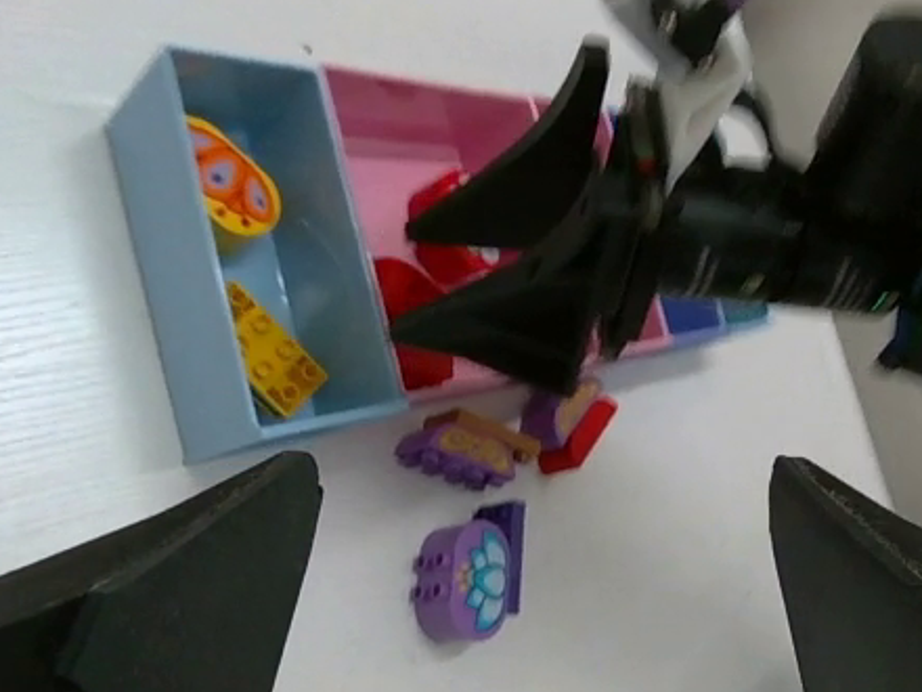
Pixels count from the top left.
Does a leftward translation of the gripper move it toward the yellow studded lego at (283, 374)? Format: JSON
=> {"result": true}
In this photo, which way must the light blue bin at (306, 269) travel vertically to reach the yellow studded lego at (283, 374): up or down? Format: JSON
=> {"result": "down"}
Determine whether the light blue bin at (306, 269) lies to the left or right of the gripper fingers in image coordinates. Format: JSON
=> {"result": "left"}
